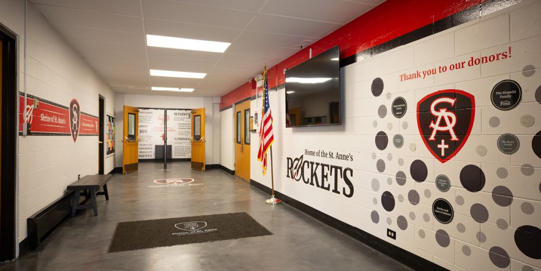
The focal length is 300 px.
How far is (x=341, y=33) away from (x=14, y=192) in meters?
3.96

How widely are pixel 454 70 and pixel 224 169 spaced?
8458 millimetres

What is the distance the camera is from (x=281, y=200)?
5473 mm

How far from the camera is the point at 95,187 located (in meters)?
4.28

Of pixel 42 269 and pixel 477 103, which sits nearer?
pixel 477 103

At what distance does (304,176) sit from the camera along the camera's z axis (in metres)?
4.74

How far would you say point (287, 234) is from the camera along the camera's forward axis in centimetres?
372

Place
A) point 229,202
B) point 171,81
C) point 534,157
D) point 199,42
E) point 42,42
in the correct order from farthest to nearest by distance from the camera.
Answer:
1. point 171,81
2. point 229,202
3. point 199,42
4. point 42,42
5. point 534,157

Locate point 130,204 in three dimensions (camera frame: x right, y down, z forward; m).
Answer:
(-2.41, 1.18, 5.21)

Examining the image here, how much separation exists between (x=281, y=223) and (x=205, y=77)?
4.30 m

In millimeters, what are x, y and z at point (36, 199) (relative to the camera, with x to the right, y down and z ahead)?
(-2590, 710, 3336)

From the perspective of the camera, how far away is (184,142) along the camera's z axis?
43.0ft

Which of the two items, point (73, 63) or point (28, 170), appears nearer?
point (28, 170)

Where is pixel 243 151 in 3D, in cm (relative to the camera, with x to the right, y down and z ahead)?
(-72, 42, 812)

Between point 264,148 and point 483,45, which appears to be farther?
point 264,148

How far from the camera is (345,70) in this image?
376 centimetres

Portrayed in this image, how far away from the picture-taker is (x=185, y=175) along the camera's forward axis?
8750 mm

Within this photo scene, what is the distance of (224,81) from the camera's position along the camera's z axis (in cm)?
762

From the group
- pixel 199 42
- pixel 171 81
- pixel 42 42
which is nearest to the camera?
pixel 42 42

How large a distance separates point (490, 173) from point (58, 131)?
4749 mm

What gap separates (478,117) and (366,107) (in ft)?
4.16

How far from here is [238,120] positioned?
8.68 m

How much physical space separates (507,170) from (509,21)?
3.30 feet
